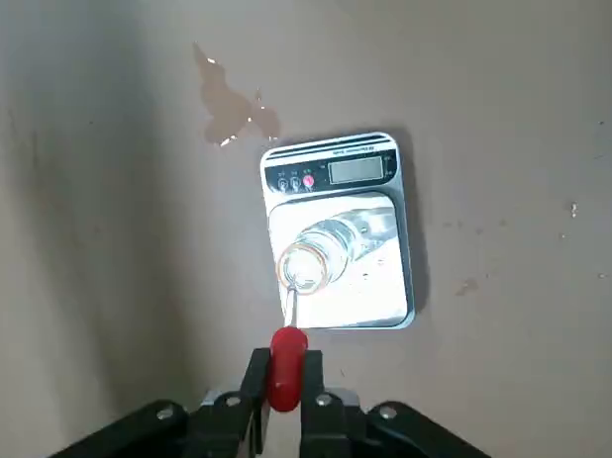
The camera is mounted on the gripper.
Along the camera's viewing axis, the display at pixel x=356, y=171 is 0.386 metres out.
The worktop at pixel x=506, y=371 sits 0.398 metres from the camera.
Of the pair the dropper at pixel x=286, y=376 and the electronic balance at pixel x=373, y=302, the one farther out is the electronic balance.
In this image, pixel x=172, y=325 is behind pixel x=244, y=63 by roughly 0.103 metres.
